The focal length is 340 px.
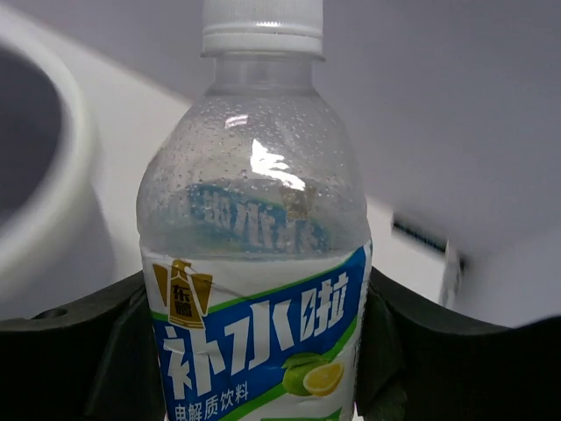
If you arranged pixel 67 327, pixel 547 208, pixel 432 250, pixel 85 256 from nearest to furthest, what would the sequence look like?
pixel 67 327, pixel 85 256, pixel 547 208, pixel 432 250

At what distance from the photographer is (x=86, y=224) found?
31.1 cm

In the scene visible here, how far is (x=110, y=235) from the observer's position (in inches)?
19.07

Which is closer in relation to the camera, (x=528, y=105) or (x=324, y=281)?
(x=324, y=281)

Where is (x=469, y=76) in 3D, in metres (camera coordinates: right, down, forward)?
(0.217, -0.160, 0.391)

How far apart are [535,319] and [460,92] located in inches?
12.00

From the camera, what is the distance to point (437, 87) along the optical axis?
16.35 inches

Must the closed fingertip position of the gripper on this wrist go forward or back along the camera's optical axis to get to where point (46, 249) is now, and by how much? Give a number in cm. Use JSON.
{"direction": "forward", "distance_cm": 6.7}

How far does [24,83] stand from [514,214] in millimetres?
623

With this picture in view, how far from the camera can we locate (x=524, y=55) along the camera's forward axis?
0.353 meters

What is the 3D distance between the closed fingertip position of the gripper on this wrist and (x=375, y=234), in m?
0.477

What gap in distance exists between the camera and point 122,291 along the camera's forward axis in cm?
9.2

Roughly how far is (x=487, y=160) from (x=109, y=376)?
51.3 centimetres

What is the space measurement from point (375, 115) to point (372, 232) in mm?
207

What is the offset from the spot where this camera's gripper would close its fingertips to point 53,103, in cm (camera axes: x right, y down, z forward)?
(-18.2, -11.0, 13.2)

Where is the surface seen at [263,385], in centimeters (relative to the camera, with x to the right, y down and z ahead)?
(-0.4, 4.2, 8.4)

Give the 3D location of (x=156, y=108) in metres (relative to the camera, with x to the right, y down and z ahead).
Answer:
(-0.221, -0.191, 0.606)

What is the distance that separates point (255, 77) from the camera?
0.321ft

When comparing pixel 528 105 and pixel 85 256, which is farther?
pixel 528 105

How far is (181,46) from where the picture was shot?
533 mm

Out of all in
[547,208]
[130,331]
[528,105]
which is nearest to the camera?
[130,331]

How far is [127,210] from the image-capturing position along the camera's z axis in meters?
0.508

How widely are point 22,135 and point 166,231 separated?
14.56 inches

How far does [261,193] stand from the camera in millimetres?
82

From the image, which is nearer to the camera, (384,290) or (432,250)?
(384,290)

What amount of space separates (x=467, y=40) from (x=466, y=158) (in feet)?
0.536

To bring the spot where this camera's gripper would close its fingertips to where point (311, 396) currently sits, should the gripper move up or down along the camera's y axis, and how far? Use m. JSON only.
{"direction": "down", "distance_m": 0.029}
